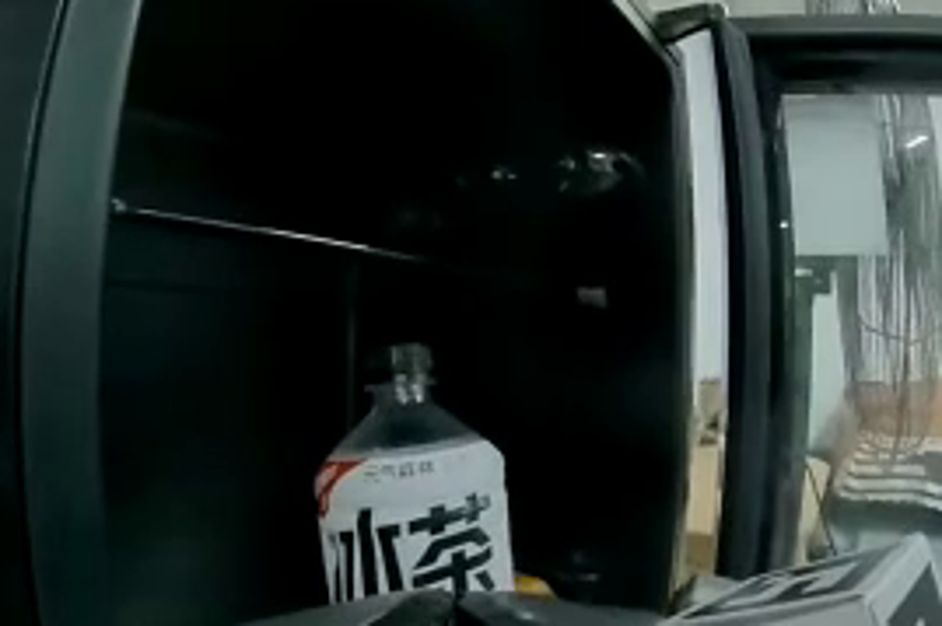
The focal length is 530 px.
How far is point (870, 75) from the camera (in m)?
0.277
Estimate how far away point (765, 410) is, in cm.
31.4
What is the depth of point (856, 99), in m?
0.288
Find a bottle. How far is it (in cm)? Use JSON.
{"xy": [407, 491], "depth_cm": 19.6}
